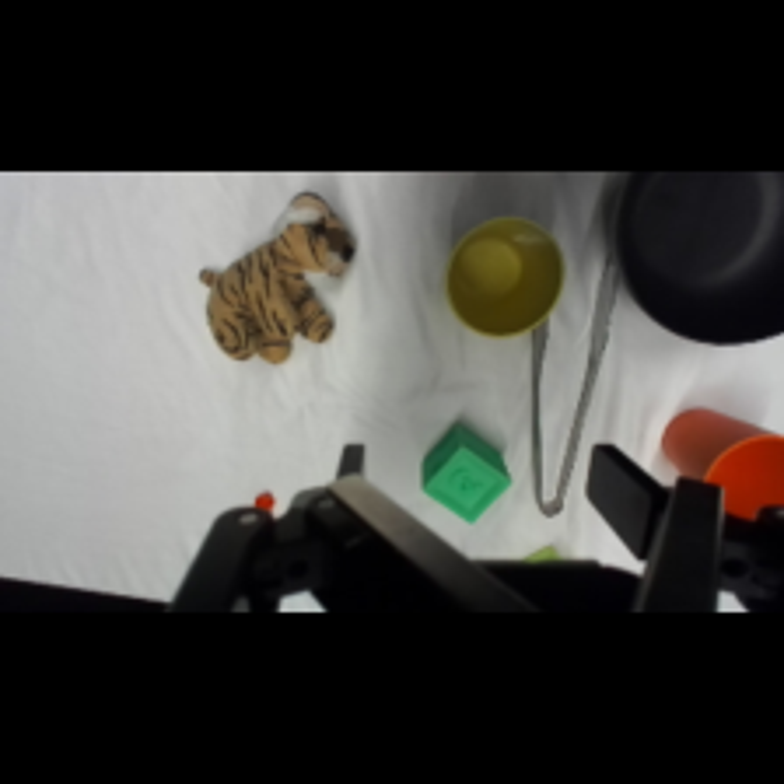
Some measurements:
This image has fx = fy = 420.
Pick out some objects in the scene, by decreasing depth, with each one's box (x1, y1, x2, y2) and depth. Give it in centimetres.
- small red object: [256, 494, 276, 514], 43.9 cm
- orange cup: [662, 410, 784, 522], 37.5 cm
- light green object: [424, 424, 511, 522], 37.2 cm
- tiger plush toy: [200, 192, 357, 364], 35.7 cm
- metal tongs: [532, 256, 620, 518], 35.4 cm
- yellow cup: [448, 217, 564, 336], 35.3 cm

